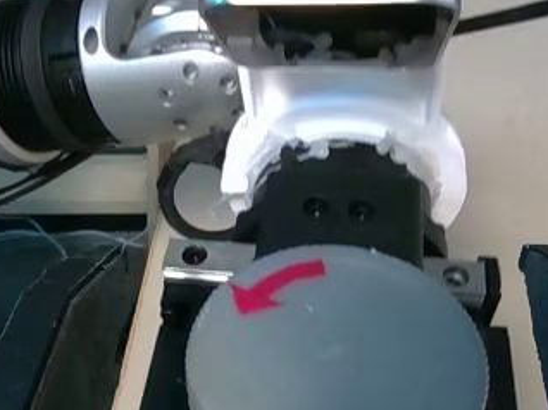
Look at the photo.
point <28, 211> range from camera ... 123.1cm
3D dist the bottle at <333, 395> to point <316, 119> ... 10.3cm
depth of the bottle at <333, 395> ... 10.0cm
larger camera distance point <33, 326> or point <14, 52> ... point <14, 52>
